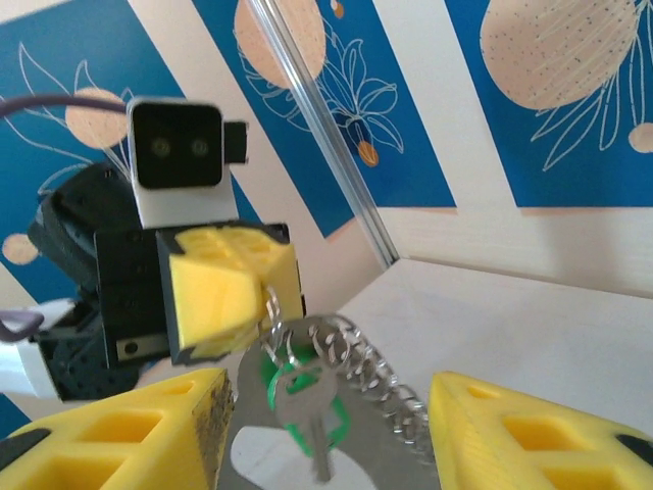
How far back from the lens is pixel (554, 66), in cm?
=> 46.8
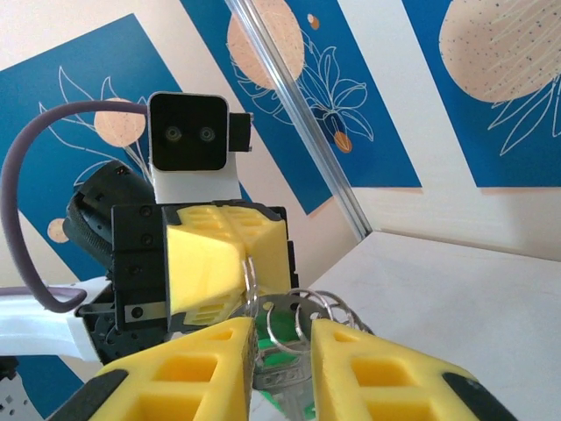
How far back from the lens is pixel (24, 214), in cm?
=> 67.9
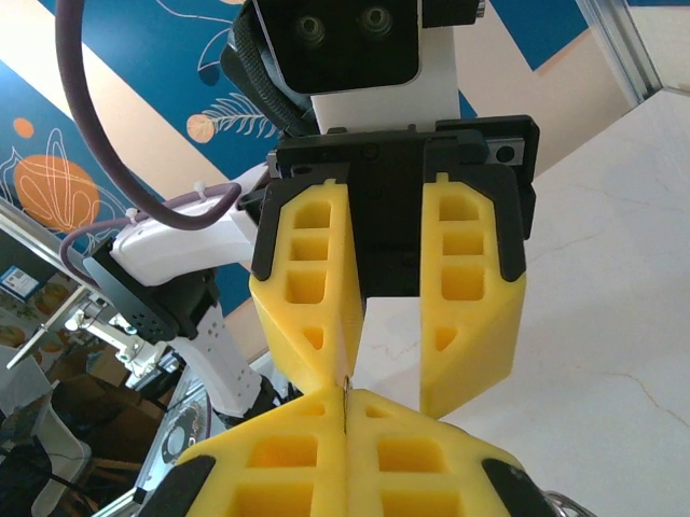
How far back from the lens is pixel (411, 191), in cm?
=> 14.8
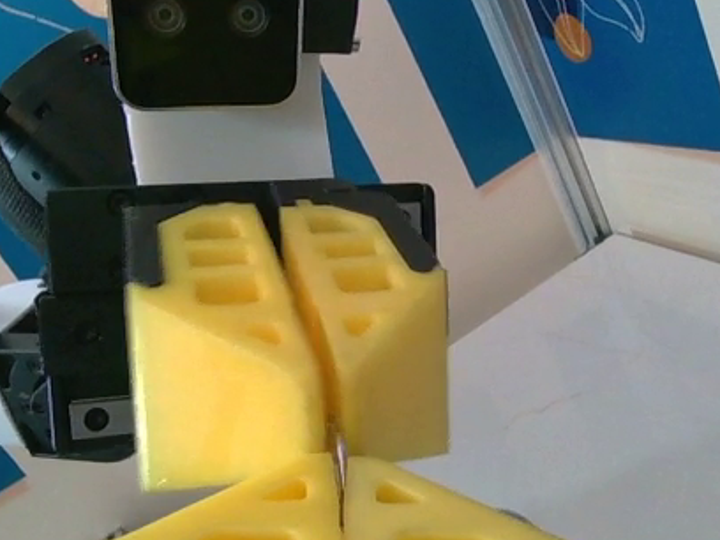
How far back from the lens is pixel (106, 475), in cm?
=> 82.7
